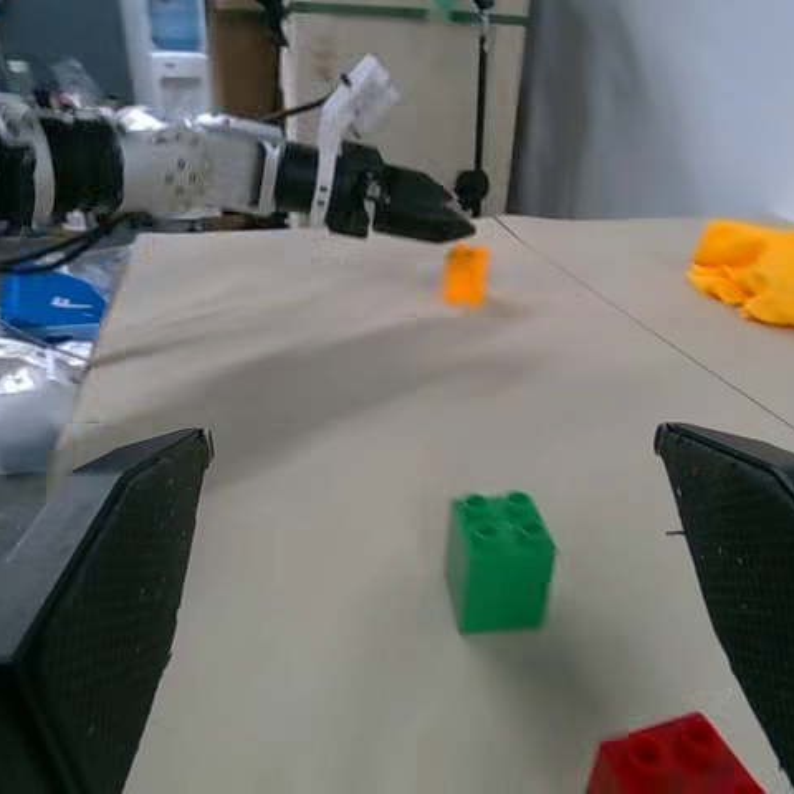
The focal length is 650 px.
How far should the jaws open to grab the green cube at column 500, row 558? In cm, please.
About 4.2 centimetres.
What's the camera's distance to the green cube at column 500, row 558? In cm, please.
It's about 22.2 centimetres away.
